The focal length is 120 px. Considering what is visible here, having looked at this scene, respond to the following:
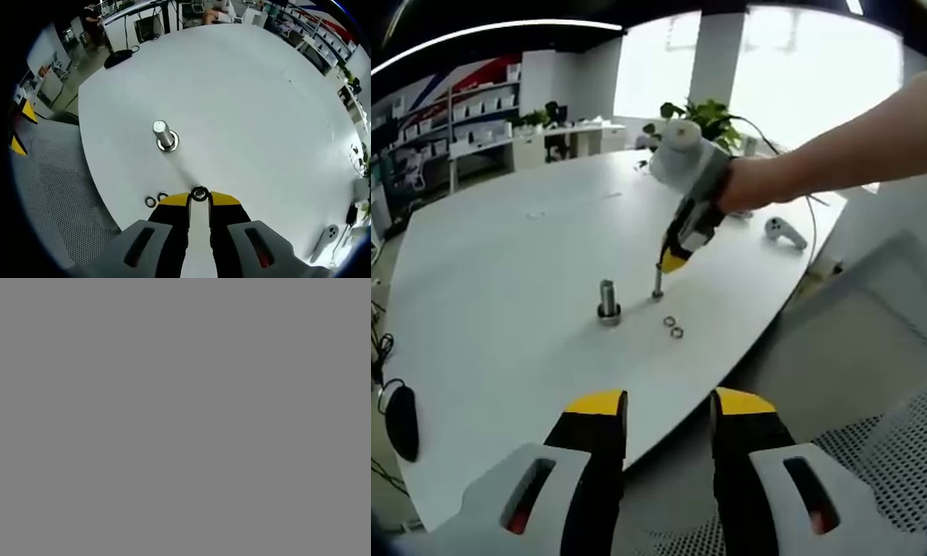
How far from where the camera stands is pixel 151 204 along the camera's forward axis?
16.8 centimetres

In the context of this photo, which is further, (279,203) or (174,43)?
(174,43)

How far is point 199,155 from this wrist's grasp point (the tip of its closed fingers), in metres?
0.077

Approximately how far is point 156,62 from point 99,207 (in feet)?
1.257

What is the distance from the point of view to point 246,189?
0.589ft

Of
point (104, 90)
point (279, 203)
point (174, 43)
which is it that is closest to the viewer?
point (279, 203)

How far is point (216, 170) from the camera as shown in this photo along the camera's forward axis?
191mm

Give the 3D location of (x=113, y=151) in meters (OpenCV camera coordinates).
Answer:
(-0.155, 0.023, 0.197)

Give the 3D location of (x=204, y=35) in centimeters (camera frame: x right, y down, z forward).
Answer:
(3.8, -42.0, 36.3)

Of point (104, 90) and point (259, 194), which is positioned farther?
point (104, 90)

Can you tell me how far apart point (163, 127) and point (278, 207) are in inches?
9.52

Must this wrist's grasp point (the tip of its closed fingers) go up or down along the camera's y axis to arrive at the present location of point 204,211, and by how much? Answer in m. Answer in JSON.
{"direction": "down", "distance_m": 0.056}

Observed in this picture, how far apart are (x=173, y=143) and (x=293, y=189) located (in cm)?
25.5

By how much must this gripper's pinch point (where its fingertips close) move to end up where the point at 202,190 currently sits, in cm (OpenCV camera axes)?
(-0.3, 0.0, -0.2)

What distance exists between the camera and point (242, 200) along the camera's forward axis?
0.566ft

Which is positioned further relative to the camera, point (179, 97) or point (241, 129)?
point (179, 97)

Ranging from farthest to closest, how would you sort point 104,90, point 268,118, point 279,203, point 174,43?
point 174,43, point 104,90, point 268,118, point 279,203

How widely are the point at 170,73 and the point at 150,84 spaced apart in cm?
5.6

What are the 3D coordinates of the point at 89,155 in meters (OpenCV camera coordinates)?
(-0.227, 0.033, 0.192)

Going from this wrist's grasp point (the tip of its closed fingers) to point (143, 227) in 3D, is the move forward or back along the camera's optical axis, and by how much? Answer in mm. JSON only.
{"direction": "back", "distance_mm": 78}

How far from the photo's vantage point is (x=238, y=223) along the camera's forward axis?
2.18 inches

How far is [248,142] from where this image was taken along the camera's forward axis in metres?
0.208

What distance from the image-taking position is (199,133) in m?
0.212

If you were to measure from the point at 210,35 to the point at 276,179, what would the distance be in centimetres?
53.9

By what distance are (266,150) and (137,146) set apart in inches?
9.35

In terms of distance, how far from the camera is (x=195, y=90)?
24.7cm

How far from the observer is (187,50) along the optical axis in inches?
12.23
